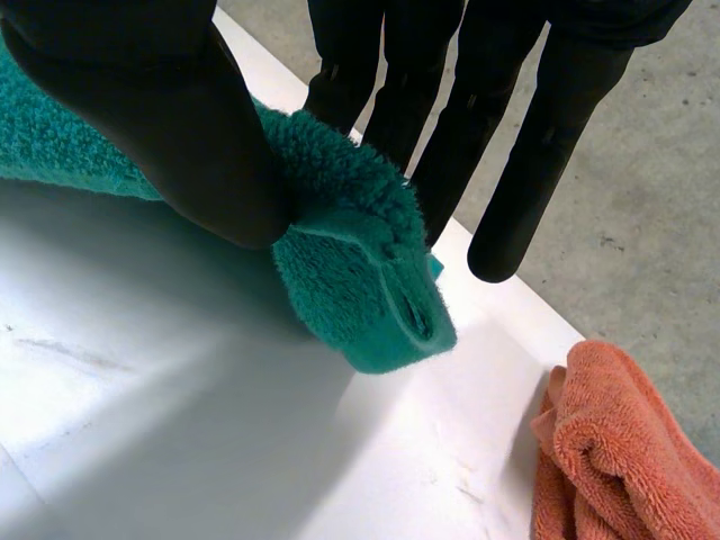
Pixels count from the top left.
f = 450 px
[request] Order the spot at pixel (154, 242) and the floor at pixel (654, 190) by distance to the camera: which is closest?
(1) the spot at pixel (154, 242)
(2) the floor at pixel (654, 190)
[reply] (1) the spot at pixel (154, 242)
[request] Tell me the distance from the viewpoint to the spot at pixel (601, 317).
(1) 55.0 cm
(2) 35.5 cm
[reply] (1) 55.0 cm
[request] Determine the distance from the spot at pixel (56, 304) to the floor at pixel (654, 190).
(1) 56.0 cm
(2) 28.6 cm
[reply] (1) 56.0 cm
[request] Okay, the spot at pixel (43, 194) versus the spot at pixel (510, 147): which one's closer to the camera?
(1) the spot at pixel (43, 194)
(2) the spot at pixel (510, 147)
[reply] (1) the spot at pixel (43, 194)
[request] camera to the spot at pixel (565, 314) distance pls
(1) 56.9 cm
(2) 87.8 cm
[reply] (1) 56.9 cm
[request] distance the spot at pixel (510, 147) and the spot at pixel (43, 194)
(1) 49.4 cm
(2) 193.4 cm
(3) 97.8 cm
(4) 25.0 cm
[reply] (1) 49.4 cm
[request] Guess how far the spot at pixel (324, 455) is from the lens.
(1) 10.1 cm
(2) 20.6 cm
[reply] (2) 20.6 cm
